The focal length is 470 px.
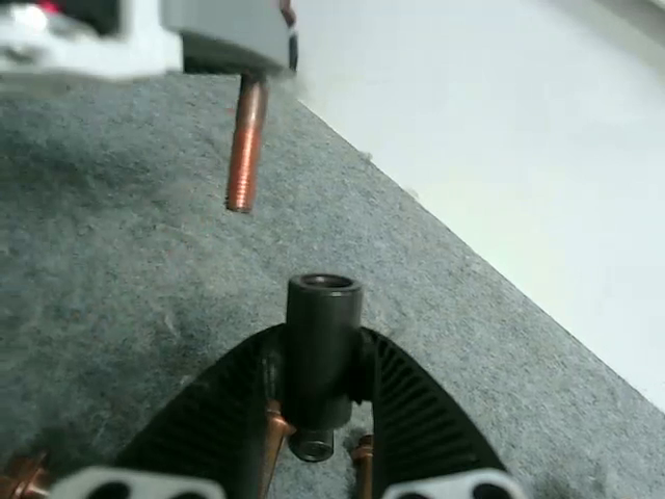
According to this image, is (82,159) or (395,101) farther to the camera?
(395,101)

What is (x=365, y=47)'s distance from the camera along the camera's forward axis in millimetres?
466

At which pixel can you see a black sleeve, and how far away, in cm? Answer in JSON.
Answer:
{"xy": [322, 344], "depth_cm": 12.1}

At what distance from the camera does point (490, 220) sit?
0.450 m

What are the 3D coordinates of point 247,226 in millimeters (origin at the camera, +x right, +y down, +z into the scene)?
(-66, -16, 317)

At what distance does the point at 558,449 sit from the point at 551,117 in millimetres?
262

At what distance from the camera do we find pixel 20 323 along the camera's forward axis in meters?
0.195

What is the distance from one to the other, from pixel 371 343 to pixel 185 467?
6.2 centimetres

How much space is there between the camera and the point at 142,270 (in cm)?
24.7

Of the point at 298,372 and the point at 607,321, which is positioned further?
the point at 607,321

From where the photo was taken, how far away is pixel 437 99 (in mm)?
443

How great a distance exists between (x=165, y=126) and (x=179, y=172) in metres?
0.055

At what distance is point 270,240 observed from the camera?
318 millimetres

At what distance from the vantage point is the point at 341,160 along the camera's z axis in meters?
0.462

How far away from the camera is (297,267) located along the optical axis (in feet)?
1.022

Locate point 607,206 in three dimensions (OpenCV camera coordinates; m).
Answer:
(0.221, -0.037, 0.397)

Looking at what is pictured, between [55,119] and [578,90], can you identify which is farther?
[578,90]

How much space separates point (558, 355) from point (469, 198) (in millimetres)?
161
